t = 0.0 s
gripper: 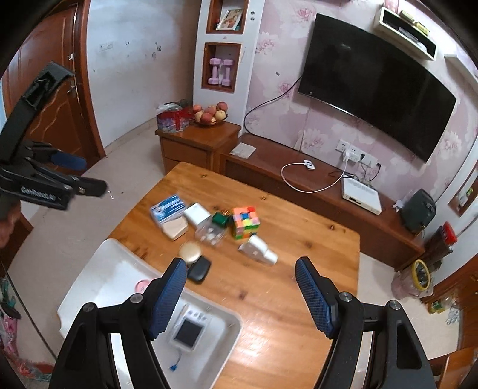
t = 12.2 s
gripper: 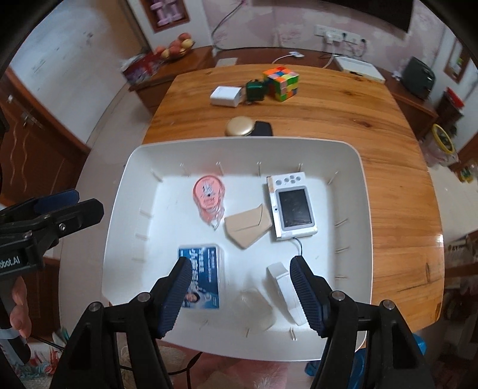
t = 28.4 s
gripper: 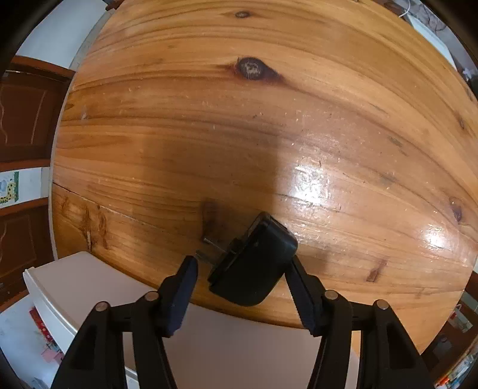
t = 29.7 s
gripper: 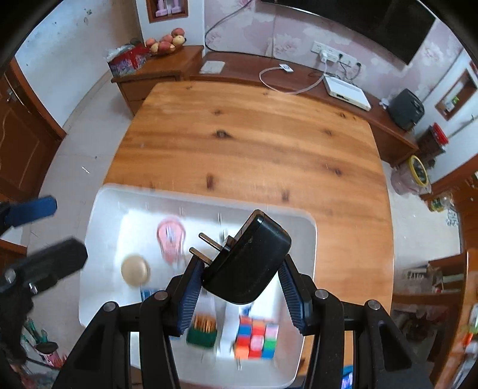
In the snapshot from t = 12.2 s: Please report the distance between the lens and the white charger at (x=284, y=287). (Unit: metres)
0.179
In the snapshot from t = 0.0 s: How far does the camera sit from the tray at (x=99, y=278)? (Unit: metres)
0.289
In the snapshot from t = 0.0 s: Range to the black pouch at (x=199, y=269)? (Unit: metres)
0.357
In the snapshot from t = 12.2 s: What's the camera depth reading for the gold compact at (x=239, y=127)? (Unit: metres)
0.297
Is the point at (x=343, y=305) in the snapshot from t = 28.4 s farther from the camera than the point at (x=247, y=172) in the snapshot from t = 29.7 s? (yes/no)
no
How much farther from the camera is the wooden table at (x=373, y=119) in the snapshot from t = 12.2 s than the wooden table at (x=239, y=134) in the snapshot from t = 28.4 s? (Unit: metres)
0.186
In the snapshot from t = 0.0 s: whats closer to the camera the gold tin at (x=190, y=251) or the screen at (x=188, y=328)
screen
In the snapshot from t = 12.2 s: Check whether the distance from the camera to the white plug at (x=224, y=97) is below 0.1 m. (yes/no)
no
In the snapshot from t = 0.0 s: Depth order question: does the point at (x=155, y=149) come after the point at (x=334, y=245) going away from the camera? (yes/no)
yes
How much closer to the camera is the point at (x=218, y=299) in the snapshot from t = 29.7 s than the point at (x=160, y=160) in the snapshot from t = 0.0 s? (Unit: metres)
1.354
